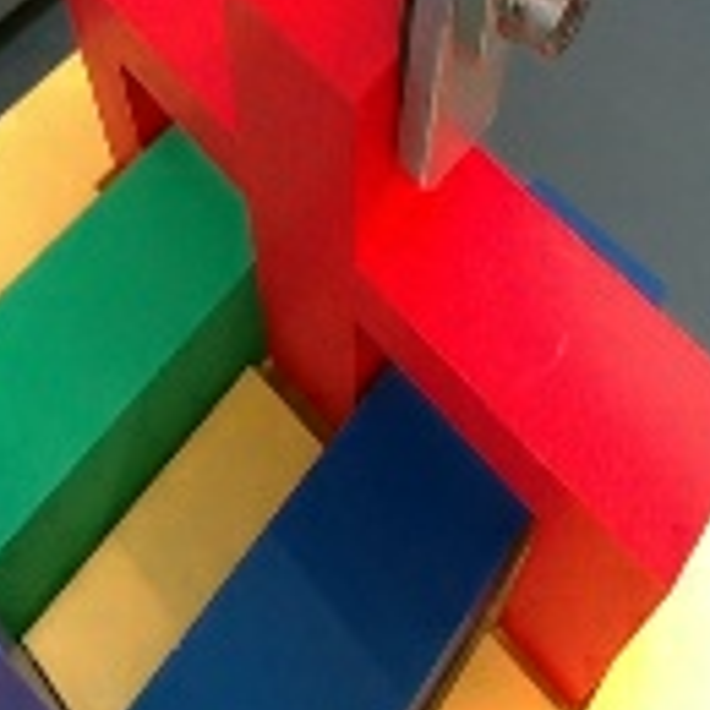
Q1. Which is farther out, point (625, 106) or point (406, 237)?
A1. Point (625, 106).

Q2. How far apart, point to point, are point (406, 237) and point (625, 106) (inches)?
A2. Roughly 8.1 inches.

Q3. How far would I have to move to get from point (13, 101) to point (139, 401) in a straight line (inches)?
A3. Roughly 7.0 inches.

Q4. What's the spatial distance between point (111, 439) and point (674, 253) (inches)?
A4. Roughly 8.1 inches.

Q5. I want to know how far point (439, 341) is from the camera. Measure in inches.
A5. Roughly 5.7 inches.

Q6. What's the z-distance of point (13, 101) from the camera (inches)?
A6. Roughly 12.4 inches.

